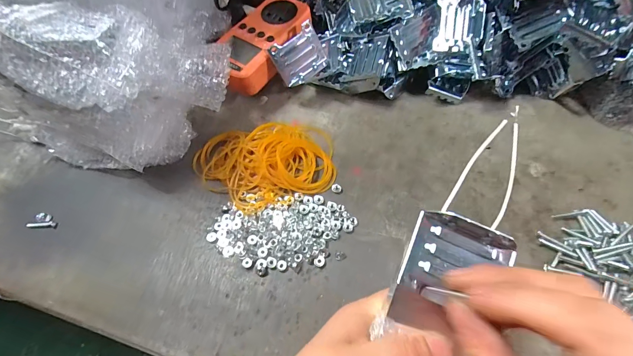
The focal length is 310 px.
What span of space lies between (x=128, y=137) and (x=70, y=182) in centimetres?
10.1

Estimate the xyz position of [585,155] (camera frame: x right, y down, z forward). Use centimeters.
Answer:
(26.8, -2.3, 30.9)

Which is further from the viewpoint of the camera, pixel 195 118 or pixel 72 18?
pixel 195 118

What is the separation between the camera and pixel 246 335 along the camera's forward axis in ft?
0.80

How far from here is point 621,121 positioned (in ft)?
1.03

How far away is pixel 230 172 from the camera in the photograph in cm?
31.4

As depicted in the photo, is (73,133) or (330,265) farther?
(73,133)

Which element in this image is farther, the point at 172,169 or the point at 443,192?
the point at 172,169

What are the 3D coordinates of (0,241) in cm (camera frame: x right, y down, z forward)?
(-30.4, 6.1, 29.8)

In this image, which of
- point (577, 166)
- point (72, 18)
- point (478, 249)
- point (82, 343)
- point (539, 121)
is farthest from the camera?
point (82, 343)

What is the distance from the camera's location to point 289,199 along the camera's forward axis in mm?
298

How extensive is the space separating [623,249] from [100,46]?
43.1cm

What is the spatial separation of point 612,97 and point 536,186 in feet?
0.40

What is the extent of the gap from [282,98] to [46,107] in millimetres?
232

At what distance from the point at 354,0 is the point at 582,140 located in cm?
28.5

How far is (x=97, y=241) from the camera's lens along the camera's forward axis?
0.960 feet

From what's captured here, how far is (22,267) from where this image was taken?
28.1 cm

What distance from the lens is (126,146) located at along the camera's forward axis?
0.29m

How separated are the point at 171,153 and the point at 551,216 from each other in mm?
369

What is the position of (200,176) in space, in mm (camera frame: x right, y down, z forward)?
(-119, -2, 320)

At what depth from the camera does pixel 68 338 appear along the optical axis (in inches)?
38.73

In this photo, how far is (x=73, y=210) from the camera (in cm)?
30.9

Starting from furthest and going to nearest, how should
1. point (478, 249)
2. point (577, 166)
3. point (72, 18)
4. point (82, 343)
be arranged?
point (82, 343), point (577, 166), point (72, 18), point (478, 249)
